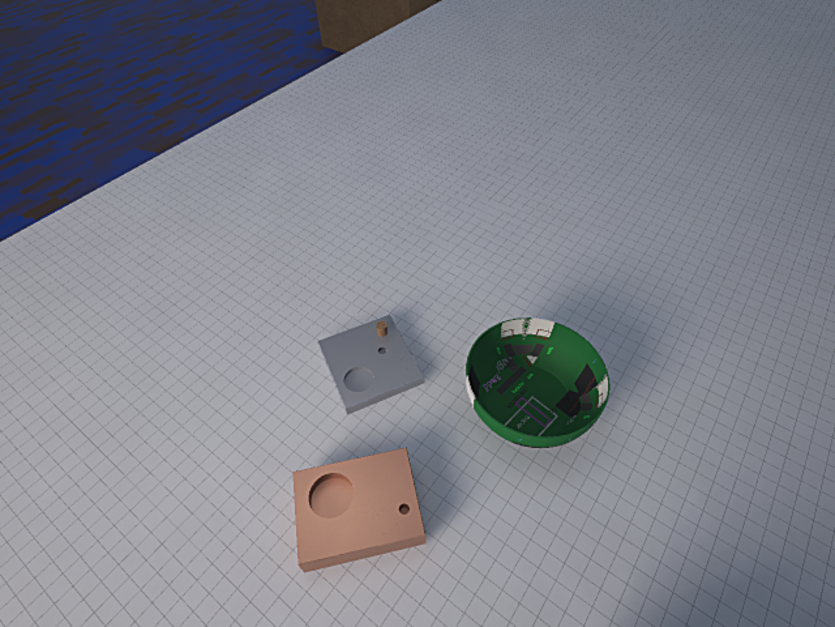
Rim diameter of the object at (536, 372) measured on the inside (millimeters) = 86 millimeters
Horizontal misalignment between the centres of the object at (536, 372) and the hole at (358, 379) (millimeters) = 116 millimeters
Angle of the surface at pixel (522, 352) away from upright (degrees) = 37 degrees
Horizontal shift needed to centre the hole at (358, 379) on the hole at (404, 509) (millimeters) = 97 millimeters
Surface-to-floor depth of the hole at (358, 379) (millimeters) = 3 millimeters
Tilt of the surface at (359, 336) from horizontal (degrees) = 0 degrees
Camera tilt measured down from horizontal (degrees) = 51 degrees
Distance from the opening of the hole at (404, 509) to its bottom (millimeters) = 6 millimeters
